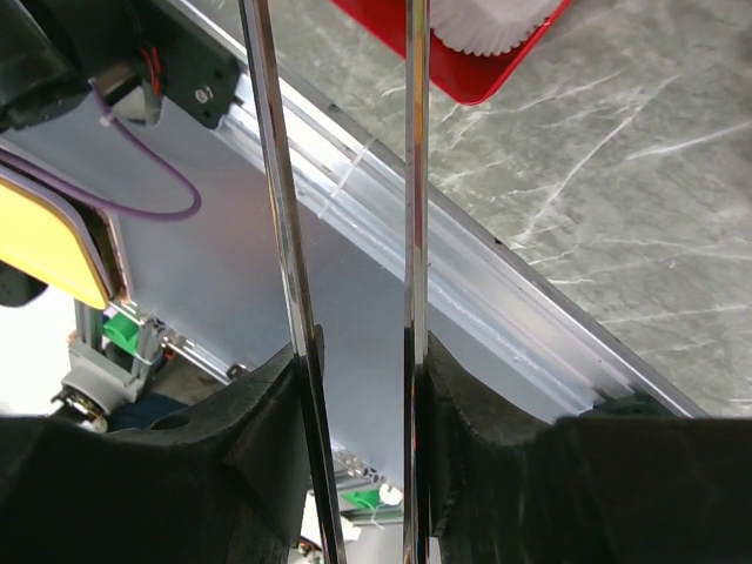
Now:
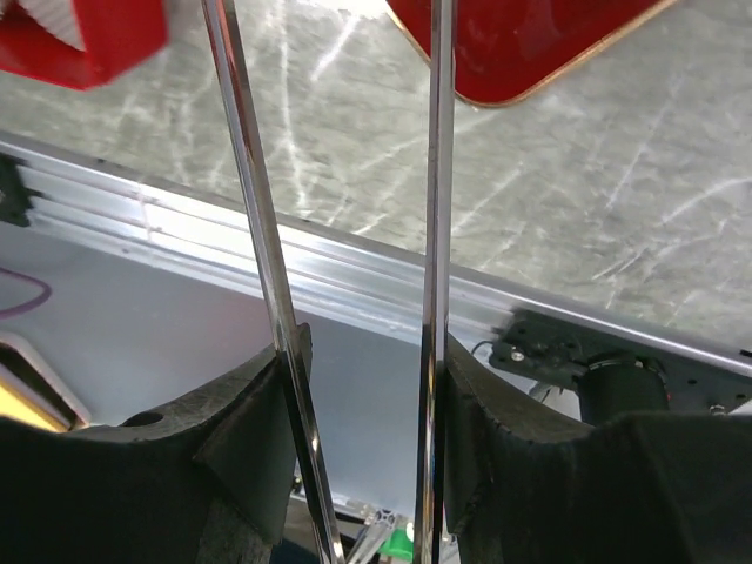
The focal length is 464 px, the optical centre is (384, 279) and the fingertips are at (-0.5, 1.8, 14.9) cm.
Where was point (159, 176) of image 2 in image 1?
[384, 145]
